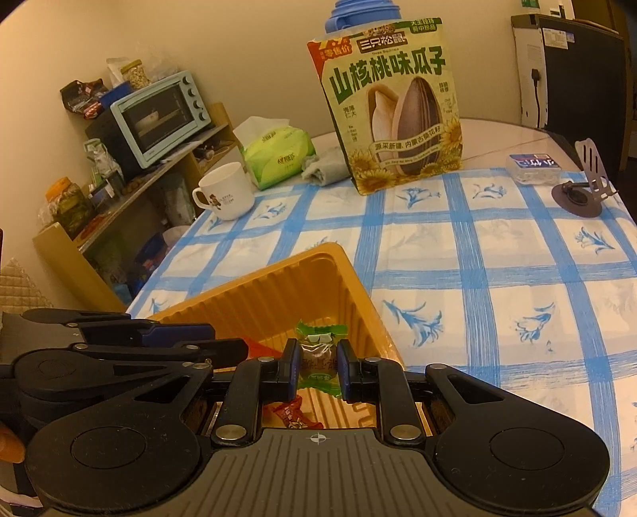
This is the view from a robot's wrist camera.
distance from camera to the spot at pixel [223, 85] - 42in
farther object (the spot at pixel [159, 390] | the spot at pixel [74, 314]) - The spot at pixel [74, 314]
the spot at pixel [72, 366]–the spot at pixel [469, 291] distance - 12in
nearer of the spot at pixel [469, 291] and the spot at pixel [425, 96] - The spot at pixel [469, 291]
